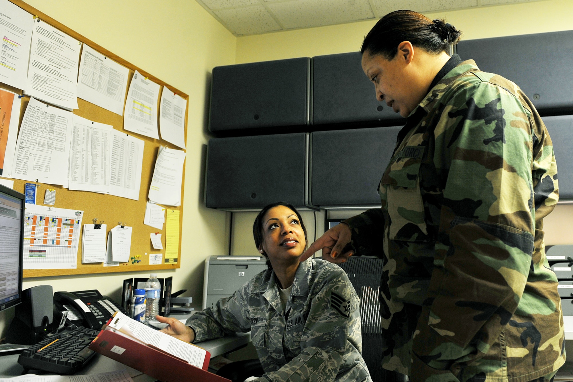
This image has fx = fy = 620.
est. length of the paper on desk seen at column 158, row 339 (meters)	0.28
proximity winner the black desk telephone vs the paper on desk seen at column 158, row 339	paper on desk
